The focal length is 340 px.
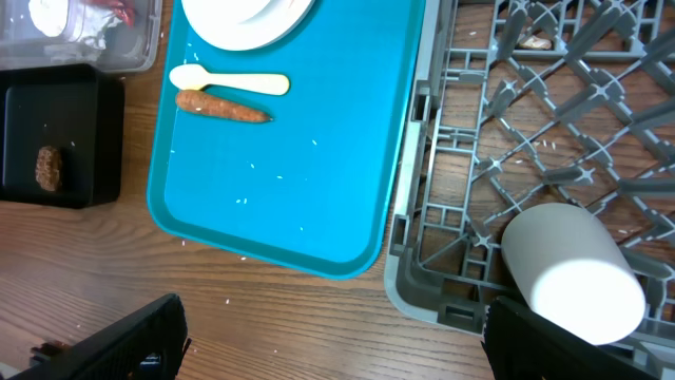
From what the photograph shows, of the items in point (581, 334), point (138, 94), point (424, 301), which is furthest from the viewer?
point (138, 94)

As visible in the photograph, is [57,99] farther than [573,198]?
Yes

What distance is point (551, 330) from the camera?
0.233ft

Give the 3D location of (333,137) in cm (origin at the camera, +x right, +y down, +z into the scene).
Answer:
(-0.1, -5.3, 36.2)

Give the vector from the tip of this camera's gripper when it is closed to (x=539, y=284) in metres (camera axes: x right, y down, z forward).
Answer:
(0.125, 0.024, 0.113)

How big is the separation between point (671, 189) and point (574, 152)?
2.82 inches

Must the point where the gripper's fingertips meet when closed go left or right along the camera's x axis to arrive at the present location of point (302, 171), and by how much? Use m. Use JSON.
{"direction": "left", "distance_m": 0.035}

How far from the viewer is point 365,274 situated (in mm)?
354

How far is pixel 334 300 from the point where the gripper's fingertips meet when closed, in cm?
28.3

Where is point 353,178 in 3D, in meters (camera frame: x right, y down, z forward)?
(0.020, -0.010, 0.355)

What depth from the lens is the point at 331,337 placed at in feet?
1.201

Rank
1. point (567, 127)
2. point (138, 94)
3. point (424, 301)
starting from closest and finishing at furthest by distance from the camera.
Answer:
point (424, 301), point (567, 127), point (138, 94)

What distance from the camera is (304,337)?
37.6cm

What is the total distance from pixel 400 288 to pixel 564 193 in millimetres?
170

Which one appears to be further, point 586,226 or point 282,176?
point 282,176

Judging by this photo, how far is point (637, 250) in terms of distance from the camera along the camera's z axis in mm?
278

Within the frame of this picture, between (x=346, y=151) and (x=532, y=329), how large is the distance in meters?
0.294

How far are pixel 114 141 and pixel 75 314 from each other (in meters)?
0.265

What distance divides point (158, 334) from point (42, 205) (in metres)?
0.540

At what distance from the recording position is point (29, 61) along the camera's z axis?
0.483 metres

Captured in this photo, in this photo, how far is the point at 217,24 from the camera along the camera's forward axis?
0.395 m

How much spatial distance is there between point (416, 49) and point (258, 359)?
0.377m

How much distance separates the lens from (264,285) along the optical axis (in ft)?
1.290

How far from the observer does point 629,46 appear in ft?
0.885

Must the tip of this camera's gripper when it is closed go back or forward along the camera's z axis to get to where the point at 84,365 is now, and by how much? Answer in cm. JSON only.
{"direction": "back", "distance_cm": 3.6}

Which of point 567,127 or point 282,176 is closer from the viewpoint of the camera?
point 567,127

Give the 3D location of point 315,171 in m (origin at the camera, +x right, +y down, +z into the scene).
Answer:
(-0.020, -0.018, 0.369)
